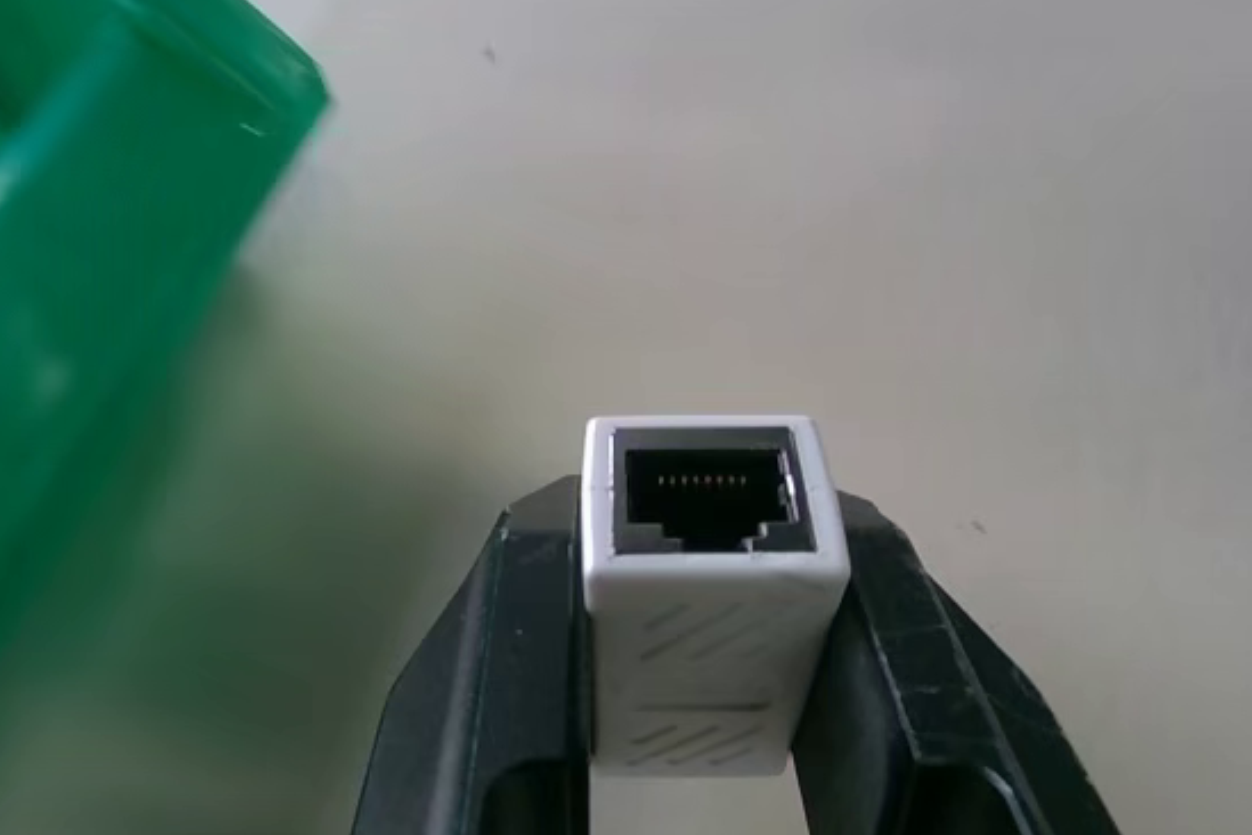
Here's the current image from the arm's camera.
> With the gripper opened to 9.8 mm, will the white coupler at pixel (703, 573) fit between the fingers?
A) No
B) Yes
A) No
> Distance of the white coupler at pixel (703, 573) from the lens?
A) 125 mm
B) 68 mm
B) 68 mm
